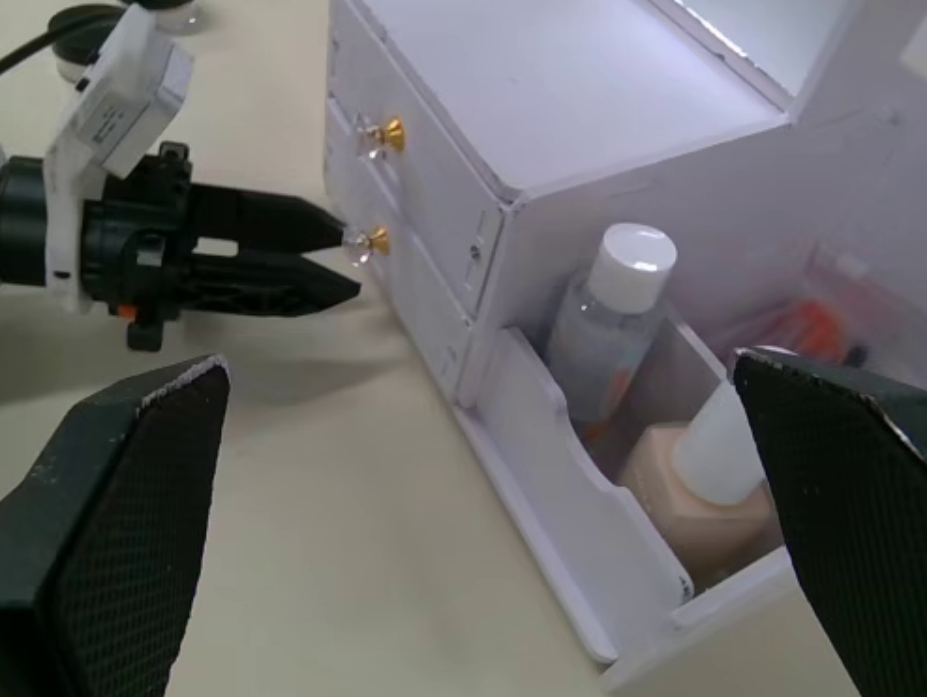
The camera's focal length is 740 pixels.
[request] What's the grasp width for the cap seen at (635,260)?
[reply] 2.2 cm wide.
